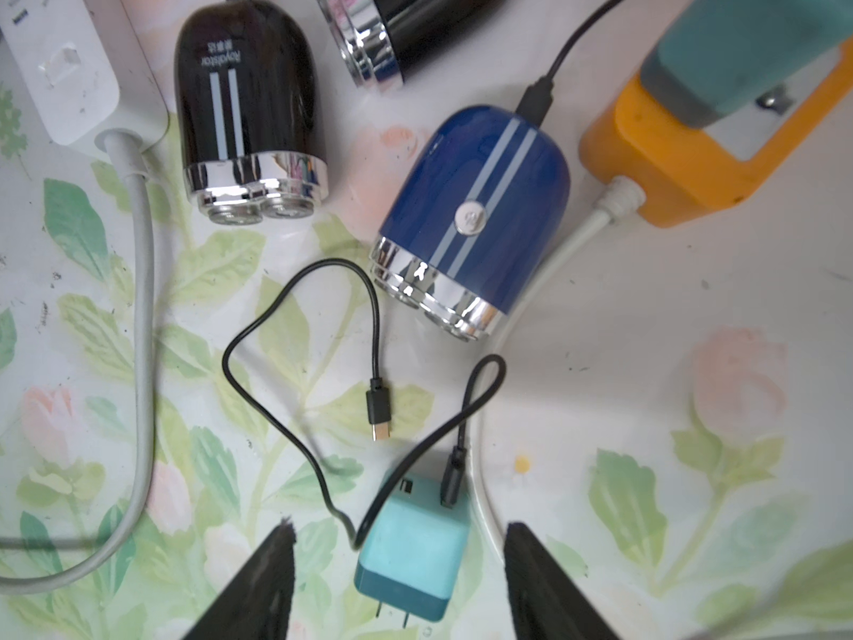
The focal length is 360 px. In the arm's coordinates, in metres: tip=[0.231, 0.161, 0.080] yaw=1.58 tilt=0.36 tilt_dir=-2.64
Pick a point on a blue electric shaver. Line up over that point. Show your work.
Blue electric shaver: pixel (471, 223)
Spot straight below the gripper: (428, 432)
Gap right in the image ≈ 0.016 m
Gap up in the image ≈ 0.081 m
Image right, in the arm's axes = (cos(yaw), sin(yaw)) = (cos(1.58), sin(1.58)) = (-0.009, 1.000)
Image up, in the arm's axes = (-sin(yaw), cos(yaw)) = (-1.000, -0.009)
Move = gap right × image right + gap up × image up = 0.016 × (-0.009, 1.000) + 0.081 × (-1.000, -0.009) = (-0.081, 0.015) m
Goal = tip + move = (0.231, 0.161) + (-0.081, 0.015) = (0.150, 0.176) m
Distance to move = √((-0.081)² + 0.015²) = 0.082 m
Lined up already (within 0.02 m)? 0.082 ≥ 0.02, so no
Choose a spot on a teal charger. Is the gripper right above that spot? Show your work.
Teal charger: pixel (410, 556)
Spot straight below the gripper: (428, 432)
Gap right in the image ≈ -0.004 m
Gap up in the image ≈ -0.040 m
Image right, in the arm's axes = (cos(yaw), sin(yaw)) = (cos(1.58), sin(1.58)) = (-0.009, 1.000)
Image up, in the arm's axes = (-sin(yaw), cos(yaw)) = (-1.000, -0.009)
Move = gap right × image right + gap up × image up = -0.004 × (-0.009, 1.000) + (-0.040) × (-1.000, -0.009) = (0.040, -0.004) m
Goal = tip + move = (0.231, 0.161) + (0.040, -0.004) = (0.271, 0.157) m
Distance to move = √(0.040² + (-0.004)²) = 0.040 m
Lined up (within 0.02 m)? 0.040 ≥ 0.02, so no
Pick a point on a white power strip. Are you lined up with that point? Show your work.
White power strip: pixel (73, 41)
Spot straight below the gripper: (428, 432)
Gap right in the image ≈ -0.144 m
Gap up in the image ≈ 0.150 m
Image right, in the arm's axes = (cos(yaw), sin(yaw)) = (cos(1.58), sin(1.58)) = (-0.009, 1.000)
Image up, in the arm's axes = (-sin(yaw), cos(yaw)) = (-1.000, -0.009)
Move = gap right × image right + gap up × image up = -0.144 × (-0.009, 1.000) + 0.150 × (-1.000, -0.009) = (-0.149, -0.145) m
Goal = tip + move = (0.231, 0.161) + (-0.149, -0.145) = (0.082, 0.016) m
Distance to move = √((-0.149)² + (-0.145)²) = 0.208 m
Lined up (within 0.02 m)? 0.208 ≥ 0.02, so no
